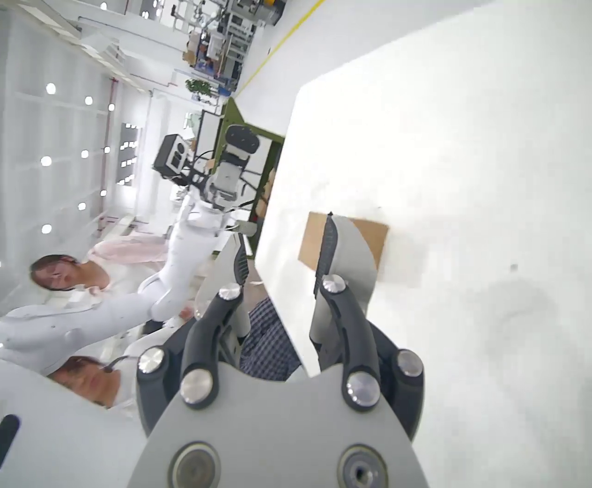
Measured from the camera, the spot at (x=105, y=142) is 575.5 cm away.
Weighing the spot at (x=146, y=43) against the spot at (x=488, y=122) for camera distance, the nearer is the spot at (x=488, y=122).
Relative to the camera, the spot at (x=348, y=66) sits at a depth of 42.7 cm.
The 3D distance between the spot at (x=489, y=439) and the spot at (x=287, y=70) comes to 301.4 cm.
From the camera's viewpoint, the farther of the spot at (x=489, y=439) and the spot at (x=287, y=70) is the spot at (x=287, y=70).
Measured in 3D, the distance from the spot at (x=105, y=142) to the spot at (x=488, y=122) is 801.0 cm.
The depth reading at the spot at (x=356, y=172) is 37.3 cm.
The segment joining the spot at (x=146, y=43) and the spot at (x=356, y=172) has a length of 594.8 cm.
